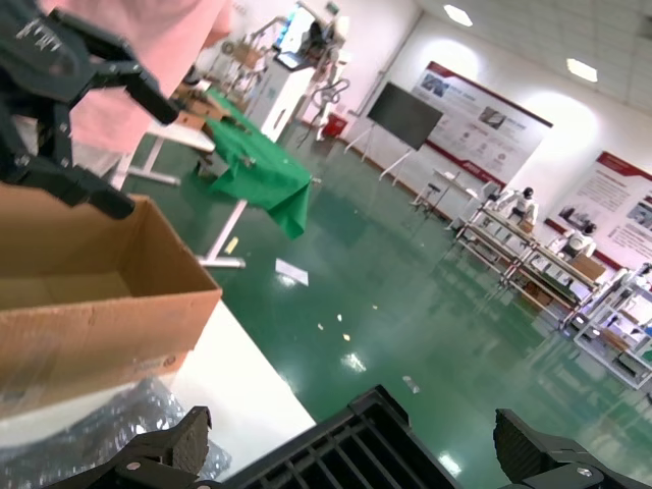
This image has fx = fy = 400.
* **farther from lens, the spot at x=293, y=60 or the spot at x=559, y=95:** the spot at x=559, y=95
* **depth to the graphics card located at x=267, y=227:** graphics card not found
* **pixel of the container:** x=346, y=448
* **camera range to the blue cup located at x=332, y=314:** blue cup not visible
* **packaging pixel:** x=93, y=429
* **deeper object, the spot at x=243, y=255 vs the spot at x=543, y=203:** the spot at x=543, y=203
